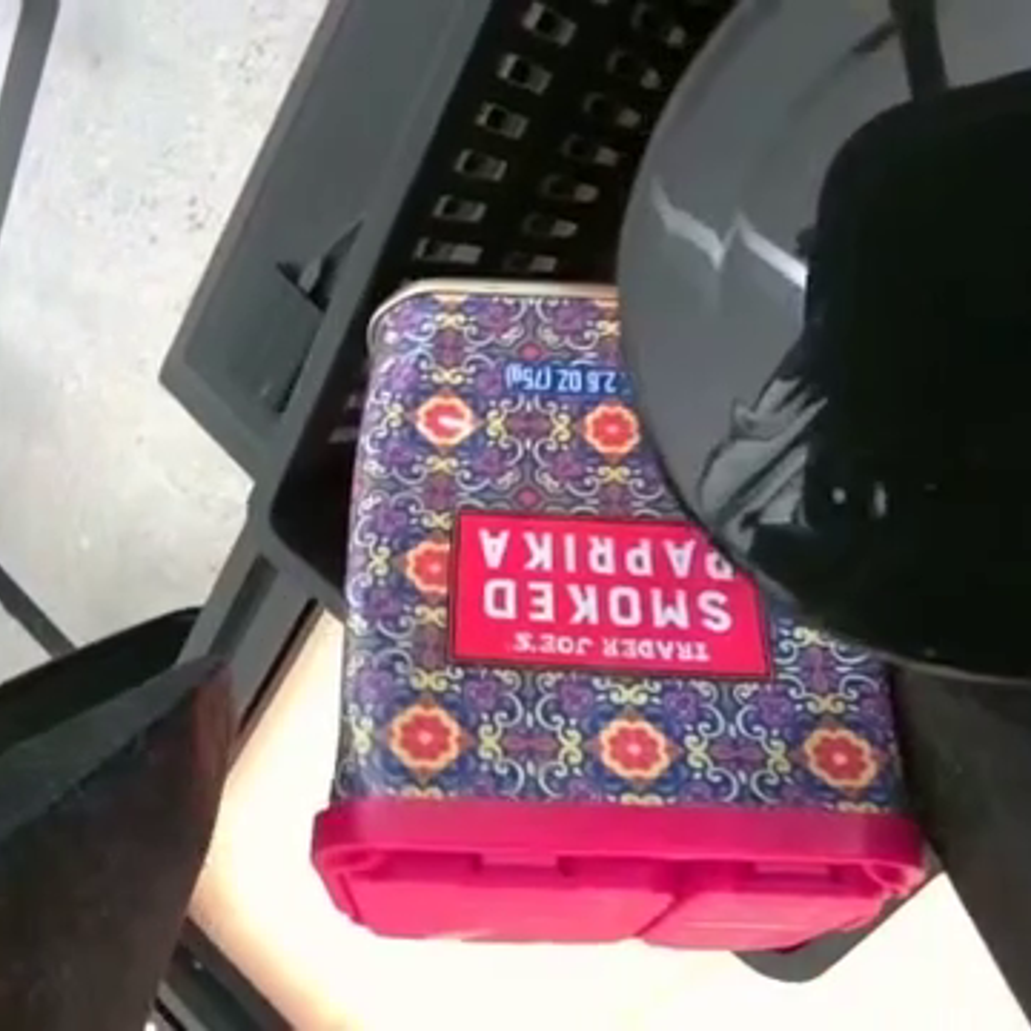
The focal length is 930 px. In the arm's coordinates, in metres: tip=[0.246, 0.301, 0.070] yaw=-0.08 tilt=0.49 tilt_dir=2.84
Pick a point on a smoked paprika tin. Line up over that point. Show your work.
Smoked paprika tin: pixel (617, 768)
Going straight down, the gripper lands at: (554, 686)
Error right in the picture ~ 0.011 m
Error up in the picture ~ -0.002 m
Picture right, in the arm's axes = (cos(yaw), sin(yaw)) = (cos(-0.08), sin(-0.08)) = (0.997, -0.080)
Picture up, in the arm's axes = (-sin(yaw), cos(yaw)) = (0.080, 0.997)
Move = error right * picture right + error up * picture up = 0.011 * (0.997, -0.080) + (-0.002) * (0.080, 0.997) = (0.011, -0.003) m
New position = tip + move = (0.246, 0.301) + (0.011, -0.003) = (0.257, 0.298) m
Distance to move = sqrt(0.011**2 + (-0.003)**2) = 0.011 m
Lined up before the move (within 0.02 m)? 0.011 < 0.02, so yes
